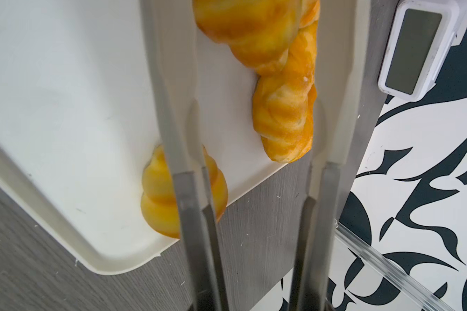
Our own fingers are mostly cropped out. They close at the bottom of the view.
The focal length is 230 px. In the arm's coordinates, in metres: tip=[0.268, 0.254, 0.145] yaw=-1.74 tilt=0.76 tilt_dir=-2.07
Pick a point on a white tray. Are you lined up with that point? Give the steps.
White tray: pixel (51, 119)
Spot straight below the gripper: (133, 155)
Error right in the picture ≈ -0.032 m
Error up in the picture ≈ 0.039 m
Picture right, in the arm's axes = (cos(yaw), sin(yaw)) = (cos(-1.74), sin(-1.74)) = (-0.168, -0.986)
Picture up, in the arm's axes = (-sin(yaw), cos(yaw)) = (0.986, -0.168)
Move = error right × picture right + error up × picture up = -0.032 × (-0.168, -0.986) + 0.039 × (0.986, -0.168) = (0.044, 0.025) m
Goal = tip + move = (0.268, 0.254) + (0.044, 0.025) = (0.312, 0.279) m
Distance to move = √(0.044² + 0.025²) = 0.051 m
Lined up (within 0.02 m)? 0.051 ≥ 0.02, so no
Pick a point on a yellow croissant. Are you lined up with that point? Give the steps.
Yellow croissant: pixel (158, 208)
Spot straight below the gripper: (133, 155)
Error right in the picture ≈ -0.002 m
Error up in the picture ≈ -0.029 m
Picture right, in the arm's axes = (cos(yaw), sin(yaw)) = (cos(-1.74), sin(-1.74)) = (-0.168, -0.986)
Picture up, in the arm's axes = (-sin(yaw), cos(yaw)) = (0.986, -0.168)
Move = error right × picture right + error up × picture up = -0.002 × (-0.168, -0.986) + (-0.029) × (0.986, -0.168) = (-0.028, 0.007) m
Goal = tip + move = (0.268, 0.254) + (-0.028, 0.007) = (0.240, 0.261) m
Distance to move = √((-0.028)² + 0.007²) = 0.029 m
Lined up (within 0.02 m)? 0.029 ≥ 0.02, so no
